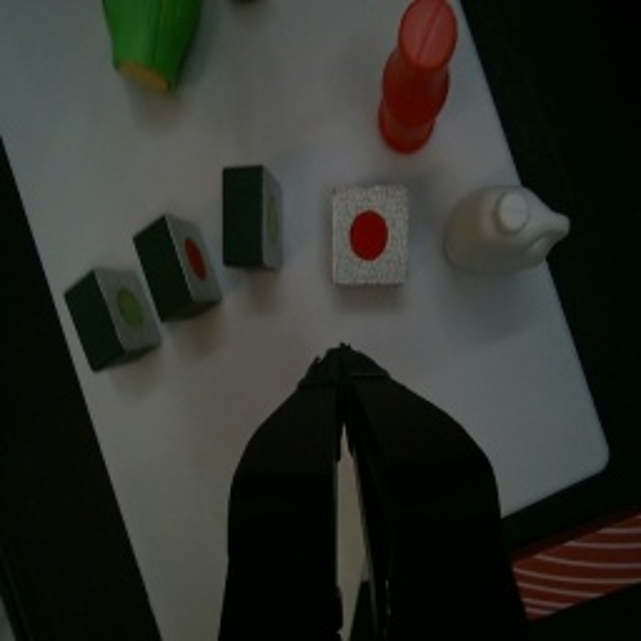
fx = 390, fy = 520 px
Judging from the image, how far is the white mat near (441, 351) from point (63, 216)? Answer: around 25.0 centimetres
please estimate depth for the white mat near (441, 351) Answer: around 22.1 centimetres
Which is at a greater distance from the camera, point (226, 41) or point (246, 259)? Answer: point (226, 41)
